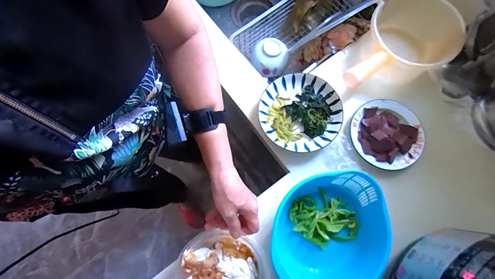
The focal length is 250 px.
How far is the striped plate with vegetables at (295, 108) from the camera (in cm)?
54.3
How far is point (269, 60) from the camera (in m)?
0.719
